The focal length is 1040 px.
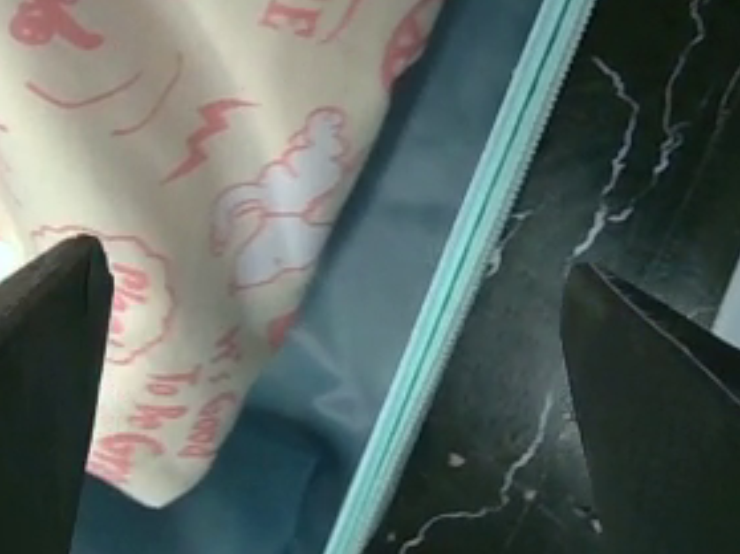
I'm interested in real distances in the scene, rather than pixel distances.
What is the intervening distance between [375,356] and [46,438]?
0.235 metres

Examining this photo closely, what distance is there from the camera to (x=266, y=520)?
33.5 cm

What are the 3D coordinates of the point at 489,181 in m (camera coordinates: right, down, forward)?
(0.026, -0.021, 0.226)

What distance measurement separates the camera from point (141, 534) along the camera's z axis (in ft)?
1.092

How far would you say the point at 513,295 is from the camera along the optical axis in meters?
0.355

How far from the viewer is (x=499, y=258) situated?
353 millimetres

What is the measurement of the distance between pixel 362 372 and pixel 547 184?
0.089 meters

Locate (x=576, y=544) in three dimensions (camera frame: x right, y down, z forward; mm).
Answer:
(70, 89, 367)

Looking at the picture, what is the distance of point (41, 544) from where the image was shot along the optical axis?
122 millimetres

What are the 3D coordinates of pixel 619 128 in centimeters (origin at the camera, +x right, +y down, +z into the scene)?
(8.0, -4.8, 33.2)

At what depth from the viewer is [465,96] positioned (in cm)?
31.5

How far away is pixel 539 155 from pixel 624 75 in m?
0.037

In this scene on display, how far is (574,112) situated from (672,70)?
0.033 metres

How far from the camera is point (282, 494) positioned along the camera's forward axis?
34.5 cm

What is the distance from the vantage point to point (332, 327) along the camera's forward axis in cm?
36.2

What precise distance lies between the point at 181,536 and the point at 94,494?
1.33 inches

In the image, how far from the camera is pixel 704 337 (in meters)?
0.112
